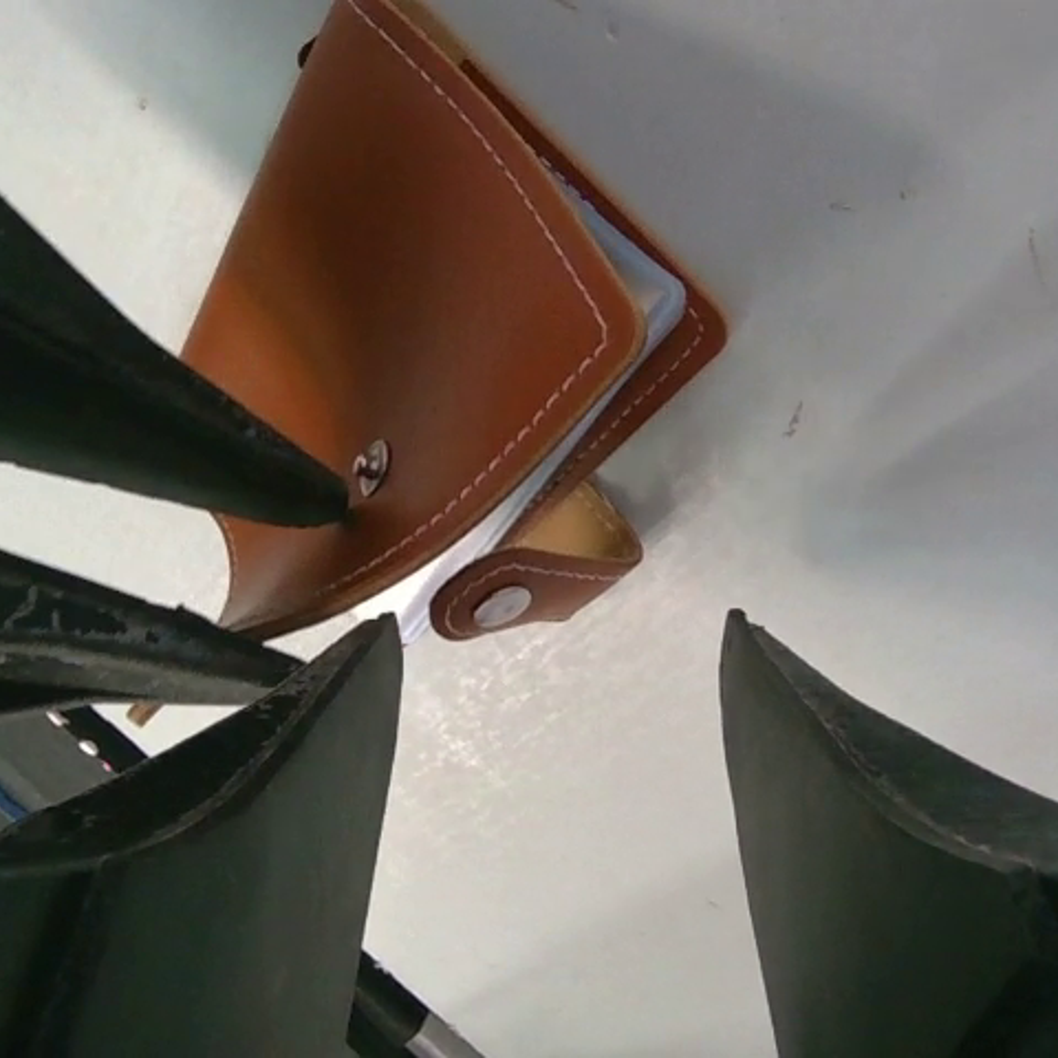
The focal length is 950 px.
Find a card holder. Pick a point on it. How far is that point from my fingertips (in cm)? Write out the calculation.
Where the fingertips would meet: pixel (557, 637), depth ≈ 14.9 cm
Card holder: pixel (419, 329), depth ≈ 13.4 cm
Forward = object depth - fingertip depth = 13.4 - 14.9 = -1.5 cm
Right of the fingertips ≈ -1.9 cm
Down from the fingertips ≈ -4.5 cm
Straight-line distance = √(forward² + right² + down²) = √((-1.5)² + (-1.9)² + (-4.5)²) = 5.1 cm
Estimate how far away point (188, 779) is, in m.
0.085
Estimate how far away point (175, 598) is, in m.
0.232
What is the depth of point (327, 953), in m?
0.102
